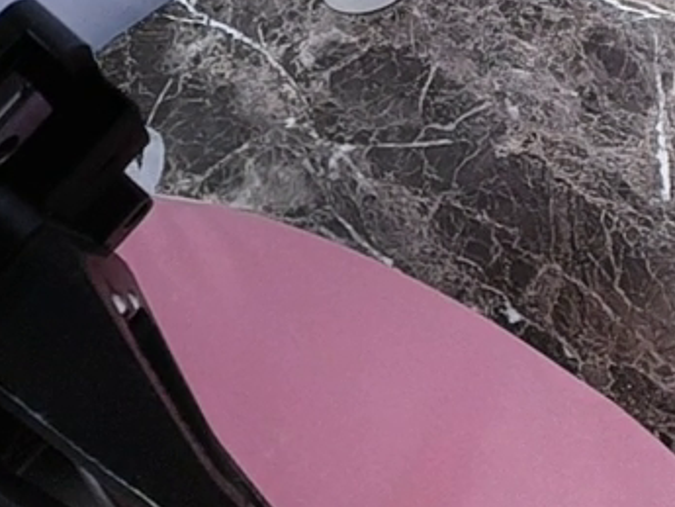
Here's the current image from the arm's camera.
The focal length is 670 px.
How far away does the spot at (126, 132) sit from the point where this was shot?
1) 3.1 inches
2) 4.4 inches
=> 2
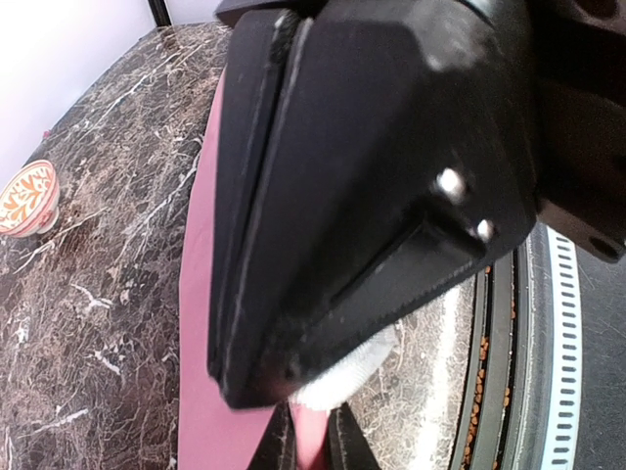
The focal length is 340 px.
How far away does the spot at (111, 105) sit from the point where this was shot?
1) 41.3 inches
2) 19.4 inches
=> 2
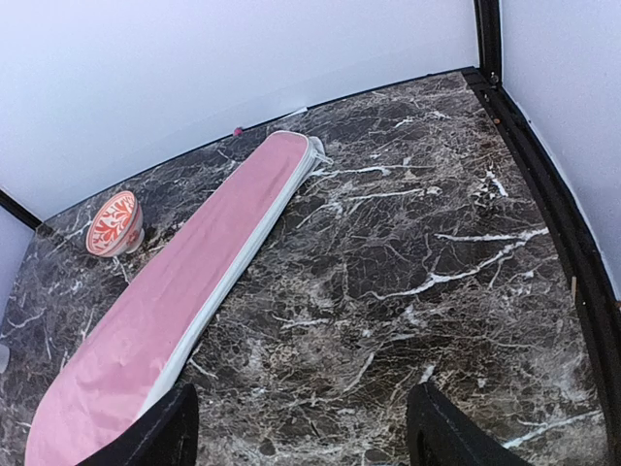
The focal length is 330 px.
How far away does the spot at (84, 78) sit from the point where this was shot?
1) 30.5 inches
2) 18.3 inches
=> 2
